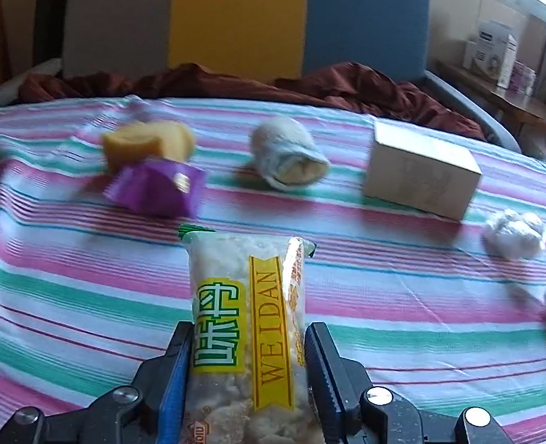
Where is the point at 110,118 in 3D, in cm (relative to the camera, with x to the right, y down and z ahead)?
(-19.3, -12.8, 36.0)

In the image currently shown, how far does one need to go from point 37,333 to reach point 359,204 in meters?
0.24

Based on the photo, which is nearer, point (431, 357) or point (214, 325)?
point (214, 325)

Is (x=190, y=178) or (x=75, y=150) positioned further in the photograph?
(x=75, y=150)

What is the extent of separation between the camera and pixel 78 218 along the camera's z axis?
20.5 cm

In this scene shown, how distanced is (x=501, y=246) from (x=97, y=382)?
284 mm

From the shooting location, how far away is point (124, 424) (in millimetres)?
62

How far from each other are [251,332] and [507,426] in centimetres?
14.6

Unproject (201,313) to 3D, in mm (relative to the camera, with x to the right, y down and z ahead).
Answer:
(-23, 29, 105)

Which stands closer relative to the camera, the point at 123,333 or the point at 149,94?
the point at 123,333

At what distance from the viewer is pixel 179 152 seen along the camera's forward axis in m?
0.26

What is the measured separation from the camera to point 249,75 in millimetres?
881

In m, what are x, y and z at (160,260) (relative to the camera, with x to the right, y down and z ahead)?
(-0.064, 0.022, 0.186)

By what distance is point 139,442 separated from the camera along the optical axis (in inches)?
2.32

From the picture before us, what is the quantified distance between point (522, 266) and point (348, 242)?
0.529ft

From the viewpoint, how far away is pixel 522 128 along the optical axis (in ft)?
2.36

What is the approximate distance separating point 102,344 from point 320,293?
11.7cm

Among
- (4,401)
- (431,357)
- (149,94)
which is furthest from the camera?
(149,94)

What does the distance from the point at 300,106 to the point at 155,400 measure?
42.3cm

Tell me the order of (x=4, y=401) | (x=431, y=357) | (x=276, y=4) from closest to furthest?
(x=4, y=401) → (x=431, y=357) → (x=276, y=4)

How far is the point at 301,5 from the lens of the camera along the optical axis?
0.79 metres

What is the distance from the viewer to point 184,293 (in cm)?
16.9

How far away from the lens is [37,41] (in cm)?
84.8
